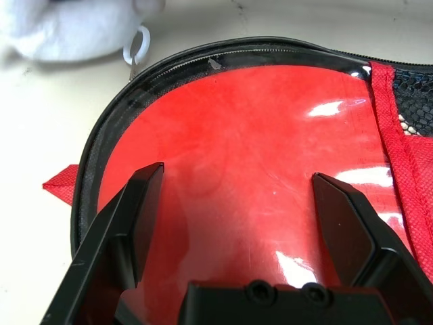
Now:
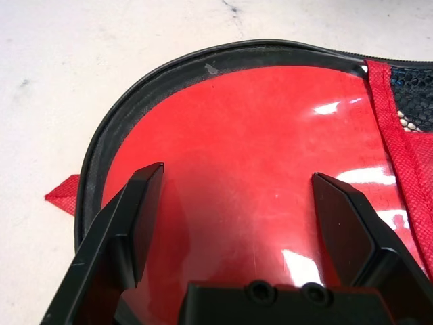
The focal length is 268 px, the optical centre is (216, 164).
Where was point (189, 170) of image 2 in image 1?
[190, 164]
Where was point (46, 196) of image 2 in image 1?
[44, 184]
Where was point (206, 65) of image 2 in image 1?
[210, 60]
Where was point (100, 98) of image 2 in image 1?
[102, 88]
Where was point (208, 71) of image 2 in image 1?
[211, 66]
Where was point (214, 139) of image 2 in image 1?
[217, 134]
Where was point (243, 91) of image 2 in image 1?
[248, 87]
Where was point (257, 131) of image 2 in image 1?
[260, 127]
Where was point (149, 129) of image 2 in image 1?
[152, 121]
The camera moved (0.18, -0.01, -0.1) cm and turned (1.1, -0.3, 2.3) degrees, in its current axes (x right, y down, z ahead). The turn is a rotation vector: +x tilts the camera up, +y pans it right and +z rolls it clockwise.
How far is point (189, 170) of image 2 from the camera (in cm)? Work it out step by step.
Same point in image 1: (190, 164)
Lens distortion: small
With the camera's turn undone = (190, 164) rotated by (-1.1, 0.3, -2.3) degrees = (192, 170)
Parallax in x = 192 - 189 = 3 px, too small to triangulate
Depth by eye ≈ 13.5 cm
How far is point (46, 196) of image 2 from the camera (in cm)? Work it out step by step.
Same point in image 1: (44, 184)
Lens distortion: small
With the camera's turn undone = (44, 184) rotated by (-1.1, 0.3, -2.3) degrees = (47, 196)
Parallax in x = 47 - 46 = 1 px, too small to triangulate
Depth by eye ≈ 15.6 cm
